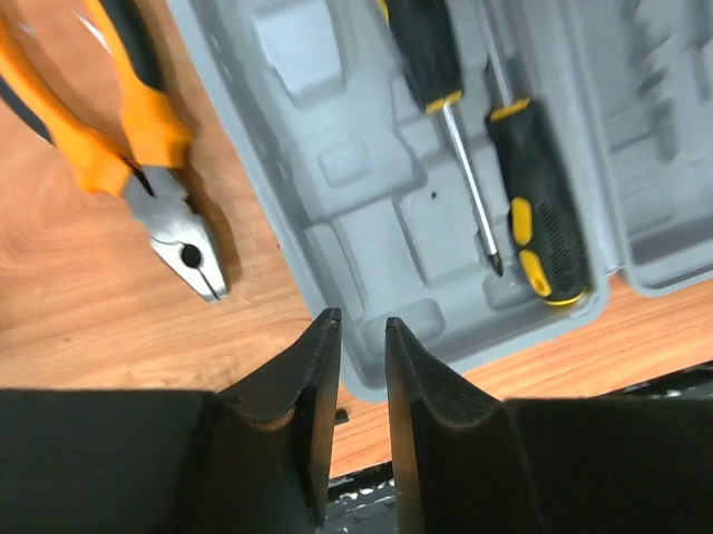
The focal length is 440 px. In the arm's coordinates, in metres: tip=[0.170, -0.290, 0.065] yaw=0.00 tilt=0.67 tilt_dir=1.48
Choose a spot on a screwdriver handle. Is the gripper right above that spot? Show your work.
Screwdriver handle: at (419, 22)
Where the gripper would land: (355, 292)
Offset right in the picture ≈ 0.020 m
Offset up in the picture ≈ 0.104 m
Picture right, in the arm's axes = (cos(yaw), sin(yaw)) = (cos(0.00), sin(0.00)) = (1.000, 0.000)
Picture up, in the arm's axes = (-sin(yaw), cos(yaw)) = (0.000, 1.000)
Move = offset right × picture right + offset up × picture up = 0.020 × (1.000, 0.000) + 0.104 × (0.000, 1.000) = (0.020, 0.104) m
Goal = tip + move = (0.170, -0.290) + (0.020, 0.104) = (0.190, -0.186) m
Length of the move = √(0.020² + 0.104²) = 0.106 m
Lined up (within 0.02 m)? 0.106 ≥ 0.02, so no
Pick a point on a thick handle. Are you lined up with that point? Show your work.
Thick handle: at (159, 139)
Where the gripper would land: (355, 292)
Offset right in the picture ≈ -0.074 m
Offset up in the picture ≈ 0.062 m
Picture right, in the arm's axes = (cos(yaw), sin(yaw)) = (cos(0.00), sin(0.00)) = (1.000, 0.000)
Picture up, in the arm's axes = (-sin(yaw), cos(yaw)) = (0.000, 1.000)
Move = offset right × picture right + offset up × picture up = -0.074 × (1.000, 0.000) + 0.062 × (0.000, 1.000) = (-0.074, 0.062) m
Goal = tip + move = (0.170, -0.290) + (-0.074, 0.062) = (0.096, -0.228) m
Length of the move = √((-0.074)² + 0.062²) = 0.097 m
Lined up (within 0.02 m)? 0.097 ≥ 0.02, so no
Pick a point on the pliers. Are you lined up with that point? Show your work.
Pliers: at (145, 180)
Where the gripper would land: (355, 292)
Offset right in the picture ≈ -0.083 m
Offset up in the picture ≈ 0.047 m
Picture right, in the arm's axes = (cos(yaw), sin(yaw)) = (cos(0.00), sin(0.00)) = (1.000, 0.000)
Picture up, in the arm's axes = (-sin(yaw), cos(yaw)) = (0.000, 1.000)
Move = offset right × picture right + offset up × picture up = -0.083 × (1.000, 0.000) + 0.047 × (0.000, 1.000) = (-0.083, 0.047) m
Goal = tip + move = (0.170, -0.290) + (-0.083, 0.047) = (0.087, -0.243) m
Length of the move = √((-0.083)² + 0.047²) = 0.095 m
Lined up (within 0.02 m)? 0.095 ≥ 0.02, so no
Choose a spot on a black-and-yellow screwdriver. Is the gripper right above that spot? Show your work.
Black-and-yellow screwdriver: at (548, 238)
Where the gripper would land: (355, 292)
Offset right in the picture ≈ 0.077 m
Offset up in the picture ≈ 0.028 m
Picture right, in the arm's axes = (cos(yaw), sin(yaw)) = (cos(0.00), sin(0.00)) = (1.000, 0.000)
Picture up, in the arm's axes = (-sin(yaw), cos(yaw)) = (0.000, 1.000)
Move = offset right × picture right + offset up × picture up = 0.077 × (1.000, 0.000) + 0.028 × (0.000, 1.000) = (0.077, 0.028) m
Goal = tip + move = (0.170, -0.290) + (0.077, 0.028) = (0.247, -0.262) m
Length of the move = √(0.077² + 0.028²) = 0.082 m
Lined up (within 0.02 m)? 0.082 ≥ 0.02, so no
